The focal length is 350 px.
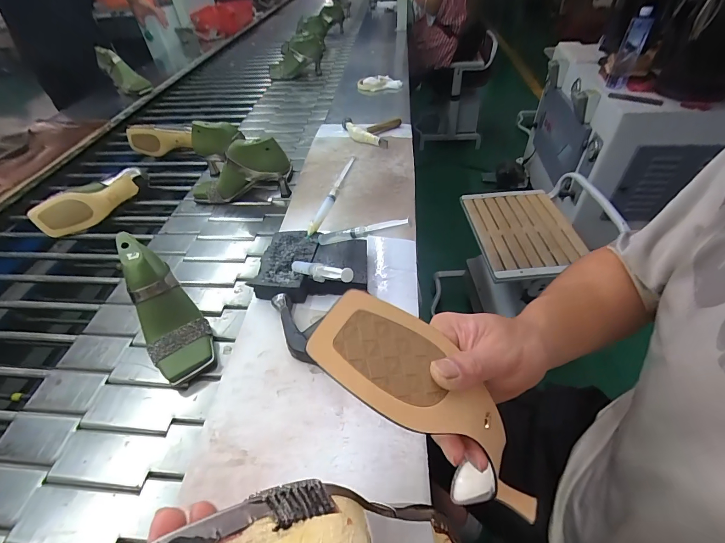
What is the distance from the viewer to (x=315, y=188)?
73.3 cm

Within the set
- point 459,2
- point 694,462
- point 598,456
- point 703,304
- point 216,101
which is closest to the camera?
point 694,462

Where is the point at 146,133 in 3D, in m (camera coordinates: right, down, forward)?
(-0.591, -0.377, 0.959)

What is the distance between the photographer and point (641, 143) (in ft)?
3.873

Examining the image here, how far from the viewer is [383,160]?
79.9 cm

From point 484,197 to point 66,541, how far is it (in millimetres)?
1162

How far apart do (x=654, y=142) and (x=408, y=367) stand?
4.655 feet

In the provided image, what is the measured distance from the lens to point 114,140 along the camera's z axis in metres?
1.111

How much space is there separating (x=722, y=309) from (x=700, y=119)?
132.7 cm

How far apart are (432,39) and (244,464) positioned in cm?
212.3

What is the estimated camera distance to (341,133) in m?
0.915

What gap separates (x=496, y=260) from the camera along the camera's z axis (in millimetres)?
945

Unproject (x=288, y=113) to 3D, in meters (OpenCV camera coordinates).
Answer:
(-0.260, -0.552, 1.226)

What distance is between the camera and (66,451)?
0.441 m

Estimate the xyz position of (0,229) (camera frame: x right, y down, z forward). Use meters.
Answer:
(-0.838, -0.098, 0.811)

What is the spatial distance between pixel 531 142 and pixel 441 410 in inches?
85.10

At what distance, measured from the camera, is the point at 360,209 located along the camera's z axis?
0.678m

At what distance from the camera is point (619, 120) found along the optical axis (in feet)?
3.859

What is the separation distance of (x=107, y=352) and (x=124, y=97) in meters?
1.251

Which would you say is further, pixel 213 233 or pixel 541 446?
pixel 213 233

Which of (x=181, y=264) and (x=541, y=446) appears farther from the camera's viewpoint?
(x=181, y=264)

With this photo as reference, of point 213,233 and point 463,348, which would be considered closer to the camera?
point 463,348

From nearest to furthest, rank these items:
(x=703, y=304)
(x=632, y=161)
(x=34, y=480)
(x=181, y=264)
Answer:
(x=703, y=304) → (x=34, y=480) → (x=181, y=264) → (x=632, y=161)
